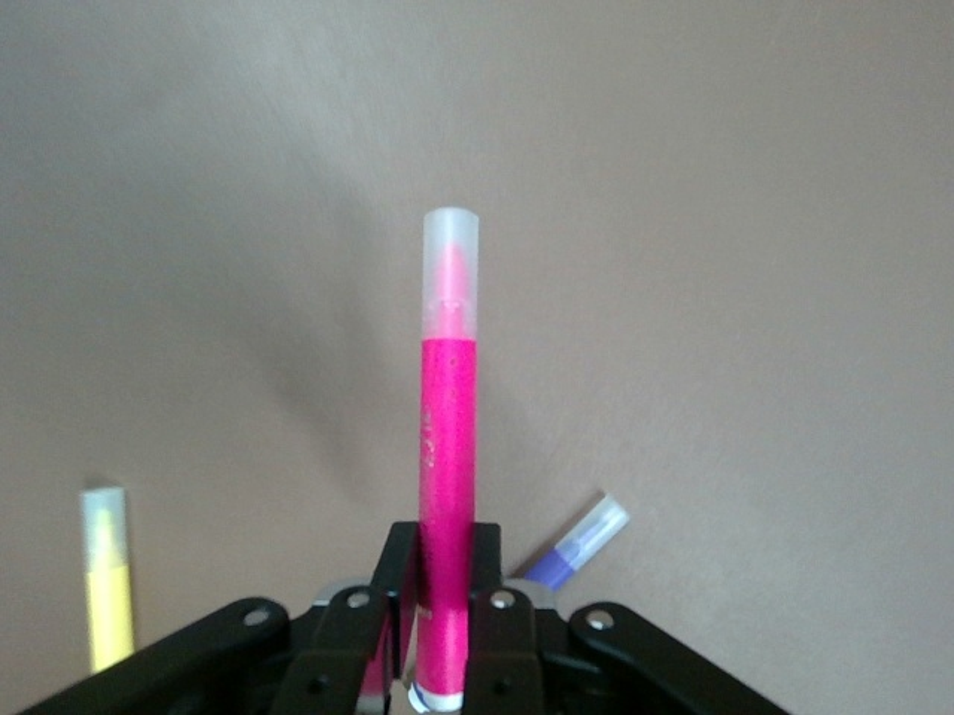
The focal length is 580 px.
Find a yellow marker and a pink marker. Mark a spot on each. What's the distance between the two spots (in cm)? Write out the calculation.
Yellow marker: at (103, 574), depth ≈ 25.4 cm
Pink marker: at (447, 447), depth ≈ 15.1 cm
Gap across the image ≈ 17.5 cm
Depth gap = 25.4 - 15.1 = 10.3 cm
Distance = sqrt(gap across the image^2 + depth gap^2) = sqrt(17.5^2 + 10.3^2) = 20.3 cm
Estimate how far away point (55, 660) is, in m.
0.263
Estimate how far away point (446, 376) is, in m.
0.153
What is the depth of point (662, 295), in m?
0.275
